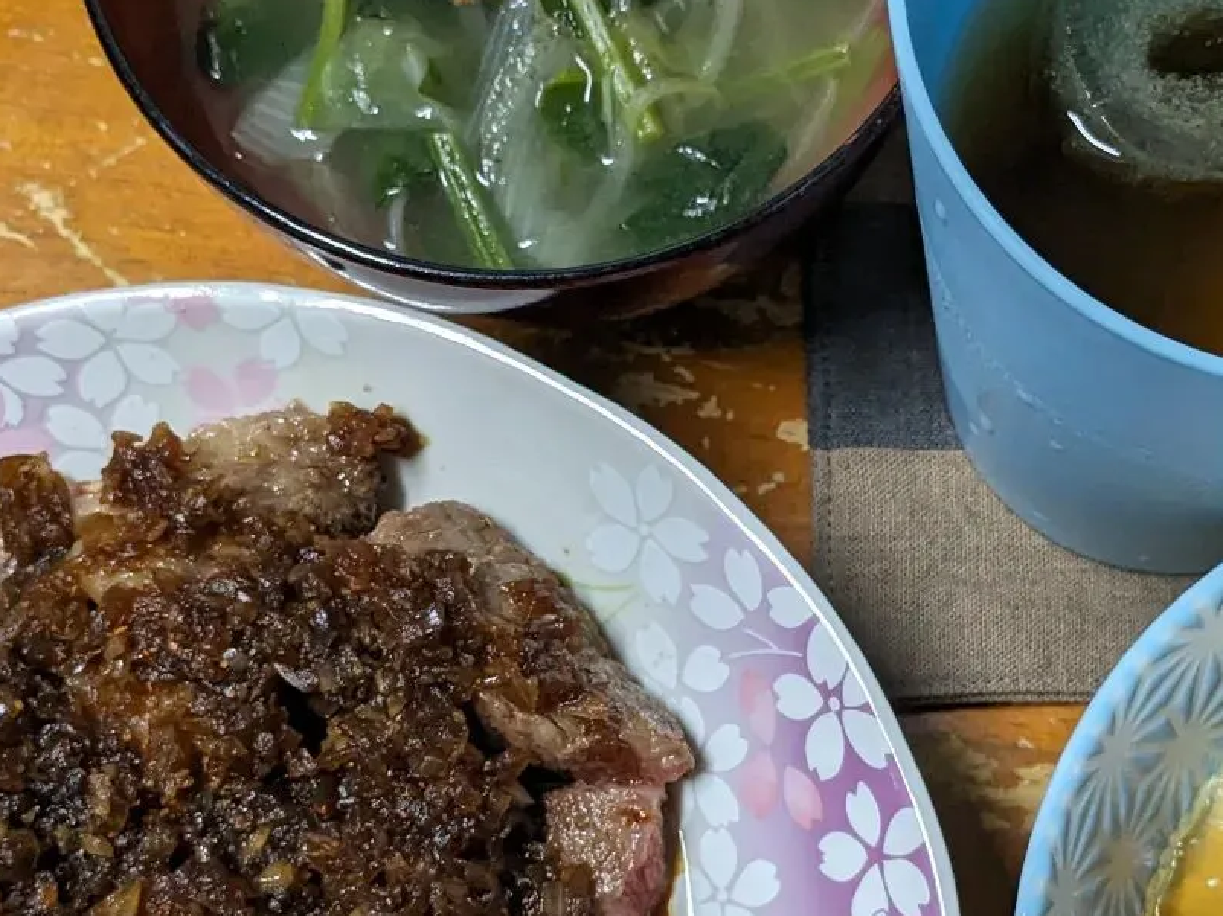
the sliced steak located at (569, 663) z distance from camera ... 0.351 m
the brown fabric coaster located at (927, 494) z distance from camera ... 0.365 m
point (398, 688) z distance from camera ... 0.343 m
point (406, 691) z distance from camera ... 0.343 m
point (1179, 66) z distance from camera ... 0.324 m
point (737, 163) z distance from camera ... 0.341 m
